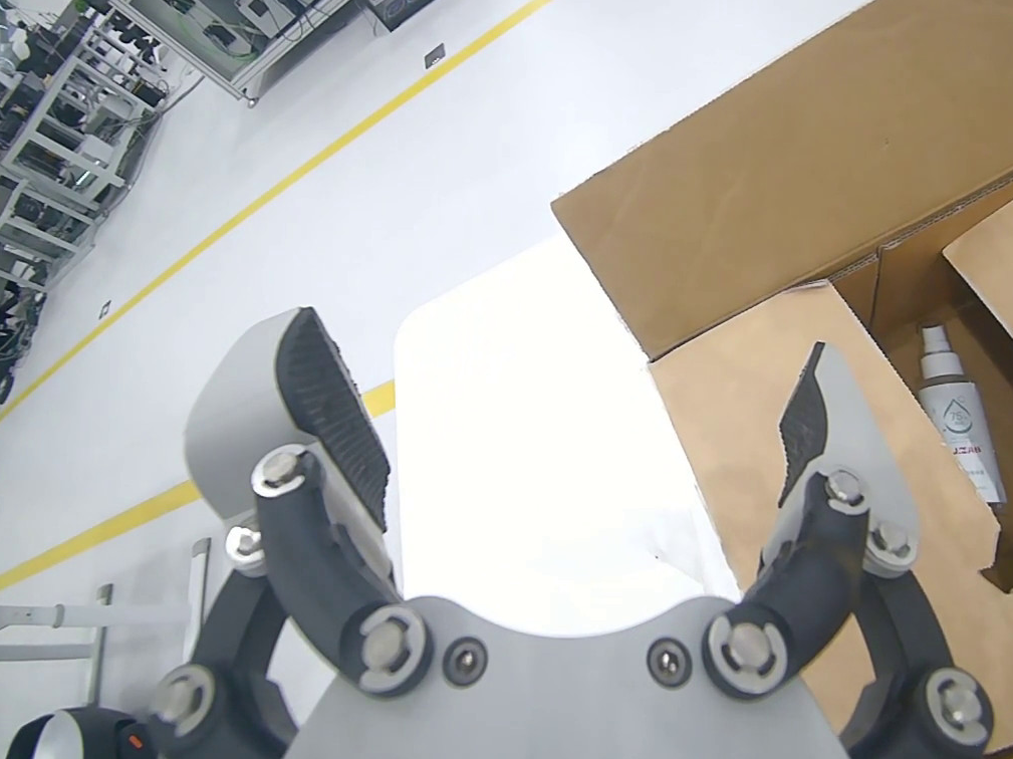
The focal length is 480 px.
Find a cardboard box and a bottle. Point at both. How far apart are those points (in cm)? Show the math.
Cardboard box: at (963, 118), depth ≈ 26.3 cm
Bottle: at (949, 398), depth ≈ 33.2 cm
Difference across the image ≈ 17.7 cm
Depth difference = 33.2 - 26.3 = 6.9 cm
Distance = sqrt(difference across the image^2 + depth difference^2) = sqrt(17.7^2 + 6.9^2) = 19.0 cm
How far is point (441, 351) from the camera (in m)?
0.619
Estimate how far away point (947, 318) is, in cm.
36.9
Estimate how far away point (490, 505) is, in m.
0.469
